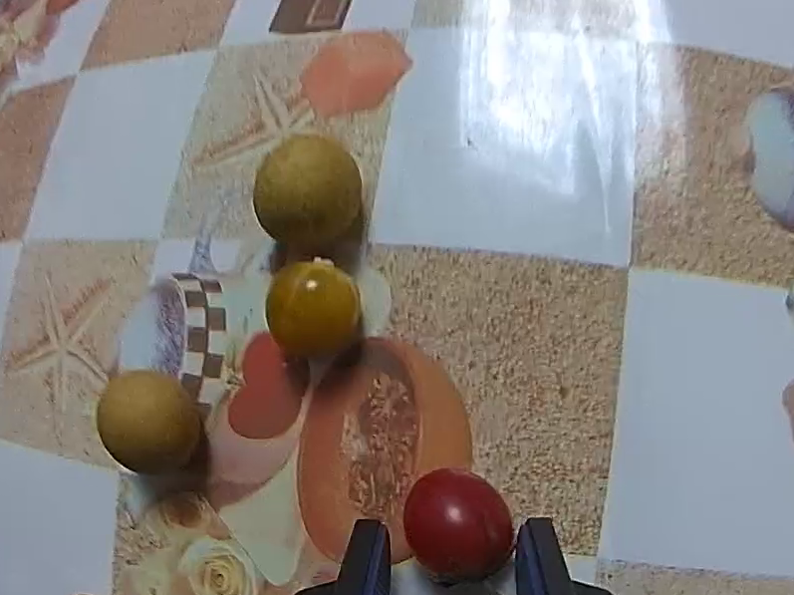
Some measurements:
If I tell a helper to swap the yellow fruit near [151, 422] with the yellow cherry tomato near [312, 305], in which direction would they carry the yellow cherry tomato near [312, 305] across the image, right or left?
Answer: left
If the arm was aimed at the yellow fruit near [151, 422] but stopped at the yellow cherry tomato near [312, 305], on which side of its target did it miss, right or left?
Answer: right
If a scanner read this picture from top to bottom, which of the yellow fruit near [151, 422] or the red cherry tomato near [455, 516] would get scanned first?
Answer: the yellow fruit
